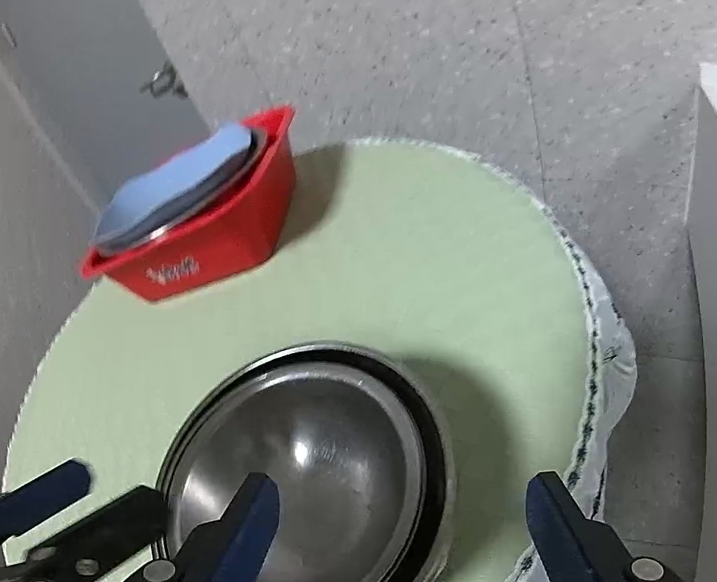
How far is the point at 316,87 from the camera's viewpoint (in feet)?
3.188

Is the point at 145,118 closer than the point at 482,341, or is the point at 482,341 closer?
the point at 482,341

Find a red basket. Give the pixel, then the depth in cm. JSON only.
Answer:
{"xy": [203, 231], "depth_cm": 35.9}

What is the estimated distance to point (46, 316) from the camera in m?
1.546

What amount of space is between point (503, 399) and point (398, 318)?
3.73 inches

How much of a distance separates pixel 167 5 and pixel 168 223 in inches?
35.83

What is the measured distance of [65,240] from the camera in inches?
63.73

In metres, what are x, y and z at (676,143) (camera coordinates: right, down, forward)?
(0.594, -0.312, 0.680)

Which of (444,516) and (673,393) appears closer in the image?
(444,516)

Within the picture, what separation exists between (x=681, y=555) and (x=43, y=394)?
4.143ft

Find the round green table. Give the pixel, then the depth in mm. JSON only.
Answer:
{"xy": [430, 245], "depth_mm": 345}

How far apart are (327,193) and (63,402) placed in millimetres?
364

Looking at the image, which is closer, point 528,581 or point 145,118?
point 528,581

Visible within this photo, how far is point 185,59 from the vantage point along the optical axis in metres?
1.018

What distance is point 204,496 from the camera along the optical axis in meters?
0.195

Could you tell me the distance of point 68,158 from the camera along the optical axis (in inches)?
61.08

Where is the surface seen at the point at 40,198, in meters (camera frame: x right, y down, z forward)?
(-1.295, -0.428, 1.482)

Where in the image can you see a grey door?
[63, 26]

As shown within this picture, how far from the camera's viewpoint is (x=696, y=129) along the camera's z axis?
0.632 m

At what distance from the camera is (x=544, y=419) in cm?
21.7
